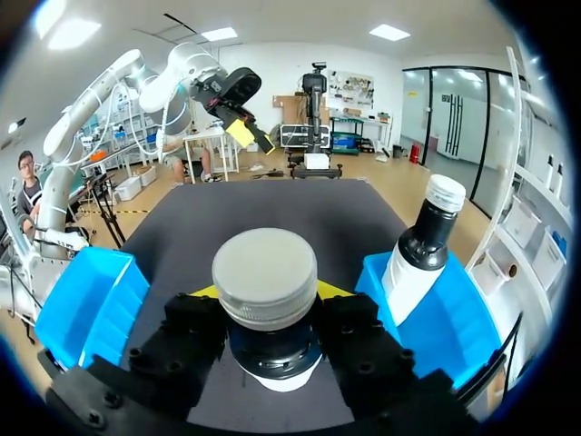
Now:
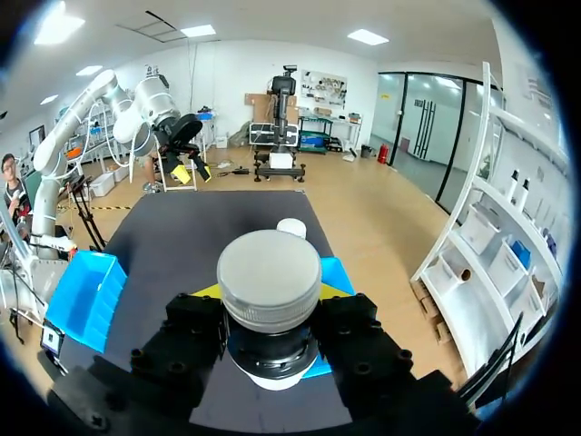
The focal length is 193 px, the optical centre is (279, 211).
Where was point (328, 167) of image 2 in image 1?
[361, 168]
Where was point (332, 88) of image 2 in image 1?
[359, 88]
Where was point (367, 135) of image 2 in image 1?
[397, 135]
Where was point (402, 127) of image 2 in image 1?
[432, 124]
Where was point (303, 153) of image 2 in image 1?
[336, 154]
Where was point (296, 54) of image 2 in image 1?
[320, 54]
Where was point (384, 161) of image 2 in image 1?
[416, 160]
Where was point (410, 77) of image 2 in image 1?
[434, 73]
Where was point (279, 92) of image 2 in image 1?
[310, 89]
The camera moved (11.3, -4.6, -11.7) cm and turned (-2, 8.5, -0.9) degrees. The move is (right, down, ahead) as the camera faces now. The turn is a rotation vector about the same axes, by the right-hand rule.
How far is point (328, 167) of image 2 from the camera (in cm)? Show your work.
Match in image 1: (361, 168)
Lens distortion: too large to triangulate
Depth ≈ 313.7 cm
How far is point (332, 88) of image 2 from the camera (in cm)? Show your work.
Match in image 1: (359, 88)
Lens distortion: too large to triangulate
Depth ≈ 359.5 cm
